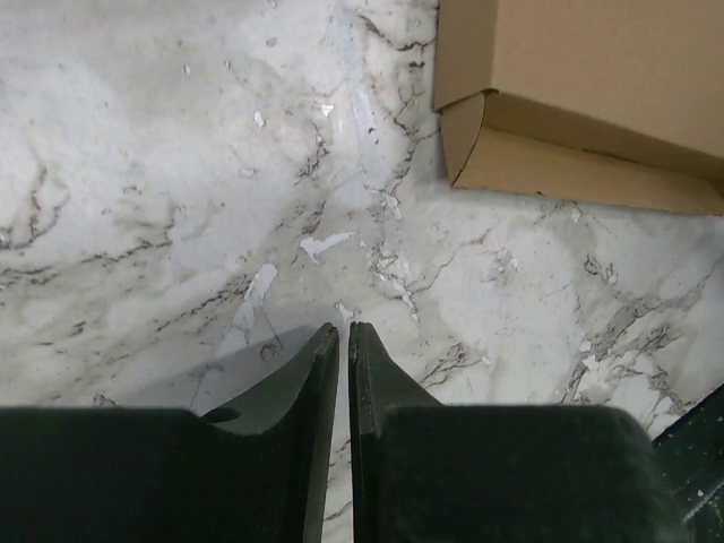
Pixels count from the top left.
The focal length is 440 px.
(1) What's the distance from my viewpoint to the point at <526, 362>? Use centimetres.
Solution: 20.5
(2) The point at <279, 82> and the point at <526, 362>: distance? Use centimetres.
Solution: 15.8
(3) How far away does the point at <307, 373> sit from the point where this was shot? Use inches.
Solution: 3.8
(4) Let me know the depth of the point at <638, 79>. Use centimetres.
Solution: 16.8
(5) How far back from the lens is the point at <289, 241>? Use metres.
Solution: 0.146
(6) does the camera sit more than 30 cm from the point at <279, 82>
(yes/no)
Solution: no
